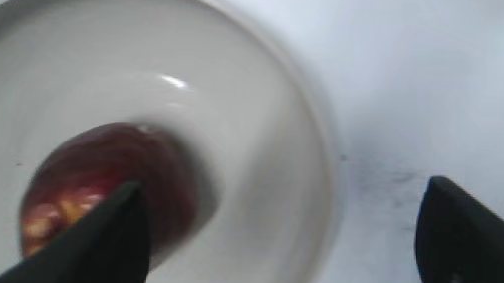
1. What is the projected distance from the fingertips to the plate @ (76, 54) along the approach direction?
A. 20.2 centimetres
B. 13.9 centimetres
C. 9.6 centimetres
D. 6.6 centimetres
B. 13.9 centimetres
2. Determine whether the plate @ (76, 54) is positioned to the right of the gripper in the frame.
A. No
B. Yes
A. No
